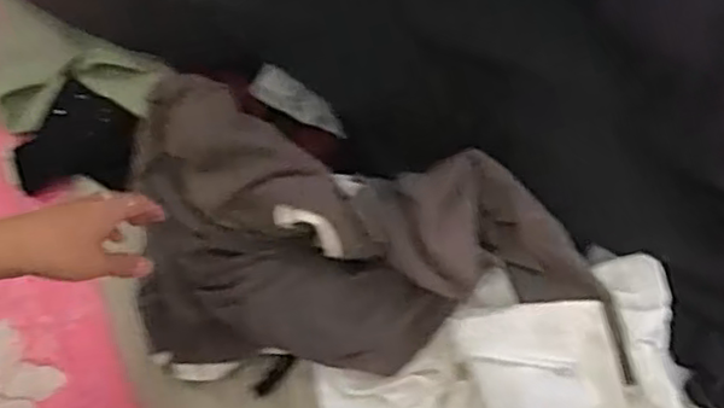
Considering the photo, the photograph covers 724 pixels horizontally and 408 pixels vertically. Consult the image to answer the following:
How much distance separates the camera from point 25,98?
104.4cm

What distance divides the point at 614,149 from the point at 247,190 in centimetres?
40.3

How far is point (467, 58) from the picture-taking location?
83.1cm

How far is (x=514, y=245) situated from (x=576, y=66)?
21.6 centimetres

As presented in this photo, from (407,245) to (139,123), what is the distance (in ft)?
1.260

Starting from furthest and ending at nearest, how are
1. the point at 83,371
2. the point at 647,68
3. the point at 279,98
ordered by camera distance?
1. the point at 83,371
2. the point at 279,98
3. the point at 647,68

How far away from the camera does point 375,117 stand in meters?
0.885

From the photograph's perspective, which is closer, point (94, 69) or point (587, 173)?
point (587, 173)

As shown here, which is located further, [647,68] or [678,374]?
[678,374]

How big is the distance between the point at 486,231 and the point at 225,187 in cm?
30.3

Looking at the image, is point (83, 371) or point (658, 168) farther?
point (83, 371)

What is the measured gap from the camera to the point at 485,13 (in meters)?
0.801

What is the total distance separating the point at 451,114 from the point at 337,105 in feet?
0.428

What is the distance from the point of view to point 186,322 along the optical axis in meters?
0.885

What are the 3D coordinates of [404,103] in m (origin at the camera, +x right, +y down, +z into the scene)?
(0.048, -0.114, 0.872)

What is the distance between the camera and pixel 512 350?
0.847 m

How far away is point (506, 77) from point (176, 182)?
0.401 metres

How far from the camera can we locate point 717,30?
775 millimetres

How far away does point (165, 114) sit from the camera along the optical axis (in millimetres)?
937

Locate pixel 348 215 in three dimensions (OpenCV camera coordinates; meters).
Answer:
(-0.015, 0.012, 0.831)

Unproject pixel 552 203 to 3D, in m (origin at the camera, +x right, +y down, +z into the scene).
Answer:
(0.217, -0.001, 0.882)

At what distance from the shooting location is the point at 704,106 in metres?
0.797

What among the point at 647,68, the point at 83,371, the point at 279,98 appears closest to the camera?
the point at 647,68
